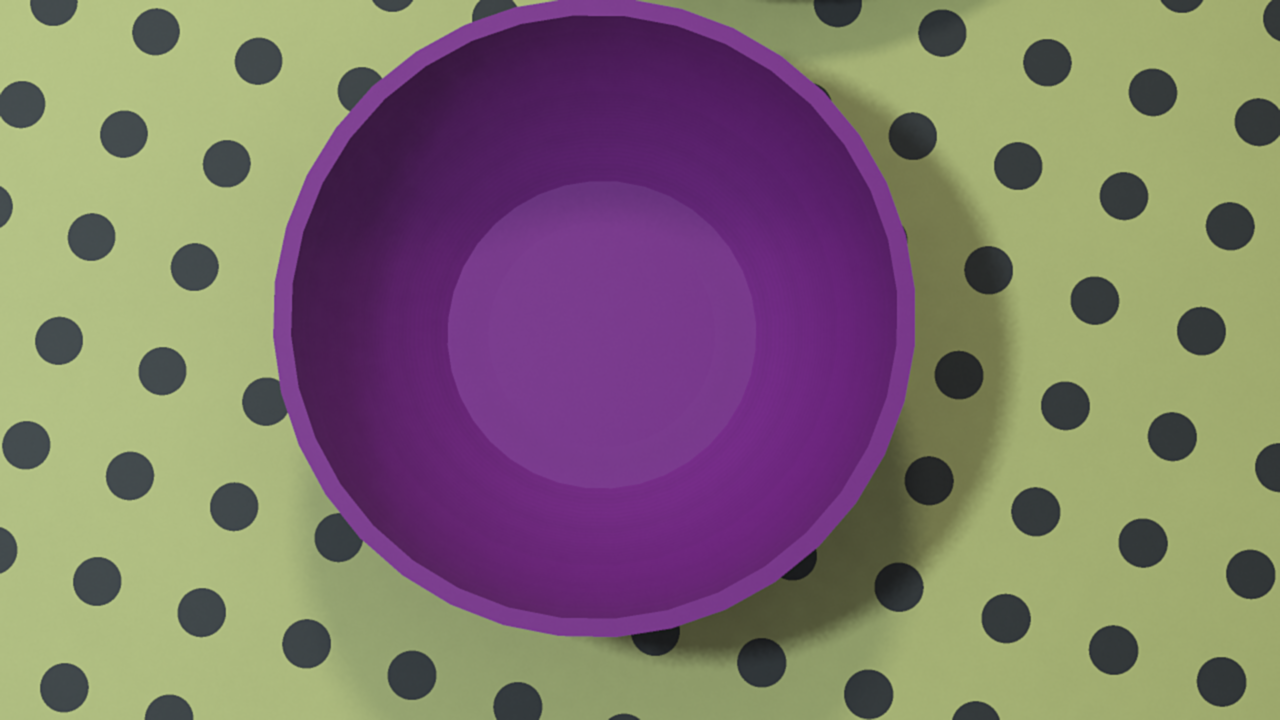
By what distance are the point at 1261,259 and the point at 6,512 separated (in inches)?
9.16

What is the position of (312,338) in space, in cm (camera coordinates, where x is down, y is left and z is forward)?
(-0.4, 5.5, 39.1)

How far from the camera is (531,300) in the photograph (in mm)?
418

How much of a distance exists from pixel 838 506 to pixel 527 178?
0.284 ft

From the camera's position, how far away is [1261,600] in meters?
0.414

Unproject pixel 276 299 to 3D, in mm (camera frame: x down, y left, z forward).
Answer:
(-10, 60, 383)

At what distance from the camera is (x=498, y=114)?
16.00 inches

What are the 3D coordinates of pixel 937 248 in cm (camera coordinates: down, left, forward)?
(-2.0, -5.4, 42.1)

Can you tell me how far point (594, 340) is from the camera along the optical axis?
41.7cm

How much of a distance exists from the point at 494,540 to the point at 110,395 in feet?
0.258

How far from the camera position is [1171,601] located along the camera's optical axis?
0.415 meters

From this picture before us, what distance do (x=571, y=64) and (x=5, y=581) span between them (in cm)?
13.9

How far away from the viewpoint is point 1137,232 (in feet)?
1.379

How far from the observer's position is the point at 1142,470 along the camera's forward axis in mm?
417

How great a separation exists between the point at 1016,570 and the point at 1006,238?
6.0cm

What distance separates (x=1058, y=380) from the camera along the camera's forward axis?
16.47 inches

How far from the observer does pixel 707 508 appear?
0.405 meters

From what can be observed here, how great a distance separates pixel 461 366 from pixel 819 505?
7.4 cm
